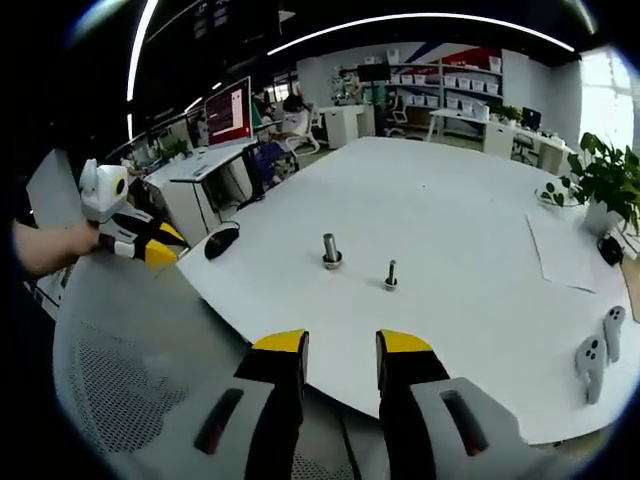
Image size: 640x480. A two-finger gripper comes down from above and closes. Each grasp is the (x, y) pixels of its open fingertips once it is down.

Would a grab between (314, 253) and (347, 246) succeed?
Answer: Yes

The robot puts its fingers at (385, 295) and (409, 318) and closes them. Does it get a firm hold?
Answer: No

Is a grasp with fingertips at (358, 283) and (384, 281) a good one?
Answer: No

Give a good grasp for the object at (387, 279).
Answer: [[381, 278], [401, 279]]

